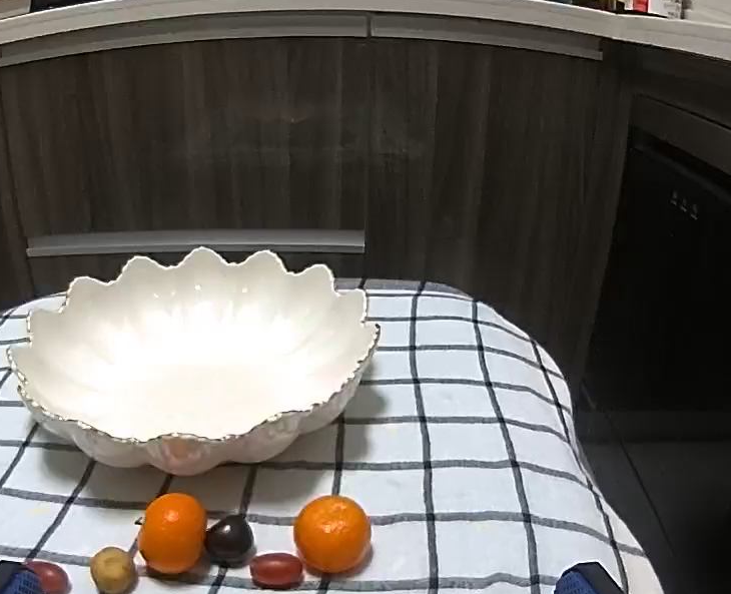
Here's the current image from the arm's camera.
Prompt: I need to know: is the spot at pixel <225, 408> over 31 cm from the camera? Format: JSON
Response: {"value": true}

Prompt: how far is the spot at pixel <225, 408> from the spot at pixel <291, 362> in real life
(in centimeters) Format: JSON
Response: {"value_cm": 7.6}

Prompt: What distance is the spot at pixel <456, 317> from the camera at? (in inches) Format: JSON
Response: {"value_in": 23.6}

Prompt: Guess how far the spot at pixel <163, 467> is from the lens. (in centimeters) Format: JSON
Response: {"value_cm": 35.5}

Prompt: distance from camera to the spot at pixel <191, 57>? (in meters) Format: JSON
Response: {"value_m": 0.830}

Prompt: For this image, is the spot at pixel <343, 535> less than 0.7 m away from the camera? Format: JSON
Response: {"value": true}

